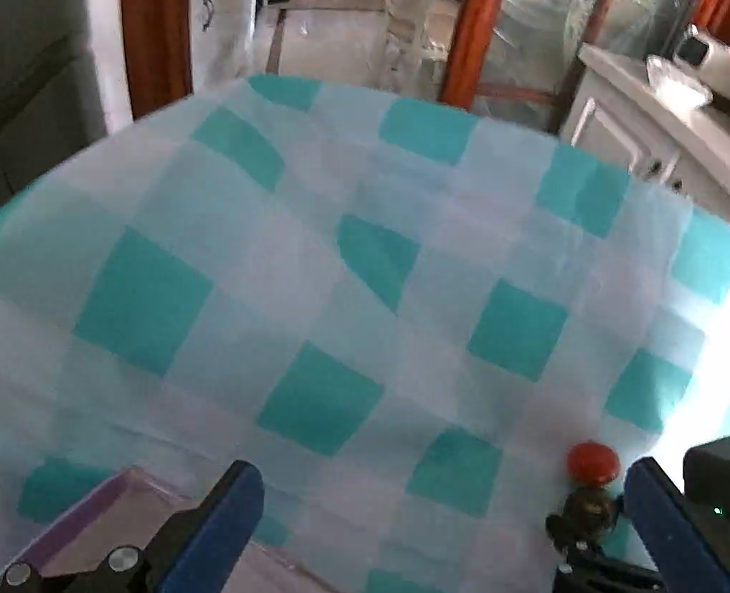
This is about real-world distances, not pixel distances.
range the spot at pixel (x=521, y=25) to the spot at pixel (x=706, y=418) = 1080mm.
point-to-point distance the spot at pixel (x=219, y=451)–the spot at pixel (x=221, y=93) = 218mm.
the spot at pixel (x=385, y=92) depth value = 286mm.
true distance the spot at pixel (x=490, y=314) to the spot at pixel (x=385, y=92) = 171mm.
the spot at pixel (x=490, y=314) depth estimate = 291mm.
